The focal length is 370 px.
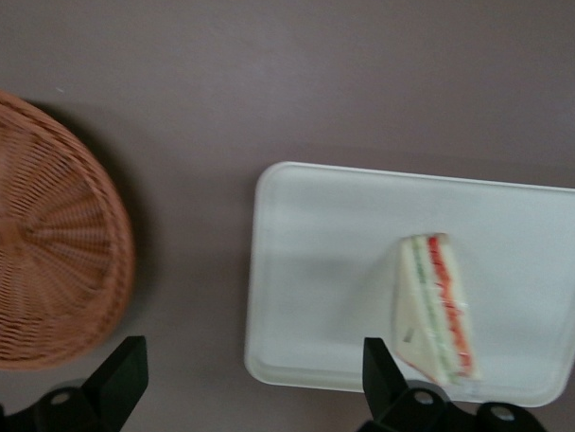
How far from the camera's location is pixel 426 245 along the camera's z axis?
38.1 cm

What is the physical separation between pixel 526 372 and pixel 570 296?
10.5 cm

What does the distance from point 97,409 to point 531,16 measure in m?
0.440

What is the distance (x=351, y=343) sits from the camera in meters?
0.430

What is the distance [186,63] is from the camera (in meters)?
0.361

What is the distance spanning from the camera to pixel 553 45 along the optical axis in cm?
34.9

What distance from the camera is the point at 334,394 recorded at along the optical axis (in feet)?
1.475

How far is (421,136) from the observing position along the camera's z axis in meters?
0.372

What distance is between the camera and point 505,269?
0.402 meters

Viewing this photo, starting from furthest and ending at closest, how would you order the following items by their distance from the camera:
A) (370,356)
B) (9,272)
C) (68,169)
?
1. (9,272)
2. (68,169)
3. (370,356)

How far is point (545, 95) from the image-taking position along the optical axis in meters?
0.359

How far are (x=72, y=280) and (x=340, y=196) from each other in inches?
12.31

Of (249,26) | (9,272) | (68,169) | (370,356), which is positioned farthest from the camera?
(9,272)

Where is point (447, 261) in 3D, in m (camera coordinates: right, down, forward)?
(0.161, 0.046, 0.367)

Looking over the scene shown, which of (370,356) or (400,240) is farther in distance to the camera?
(400,240)

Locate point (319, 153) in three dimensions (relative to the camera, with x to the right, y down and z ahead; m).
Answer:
(0.033, -0.064, 0.379)

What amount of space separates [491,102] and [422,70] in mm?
76

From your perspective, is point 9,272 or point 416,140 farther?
point 9,272

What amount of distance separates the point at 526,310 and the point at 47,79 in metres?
0.568

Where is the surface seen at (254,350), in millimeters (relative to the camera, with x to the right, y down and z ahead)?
(-39, 160, 434)

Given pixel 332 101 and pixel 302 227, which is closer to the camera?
pixel 332 101

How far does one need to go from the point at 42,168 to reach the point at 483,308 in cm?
50.2

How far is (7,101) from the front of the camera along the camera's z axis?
1.040ft
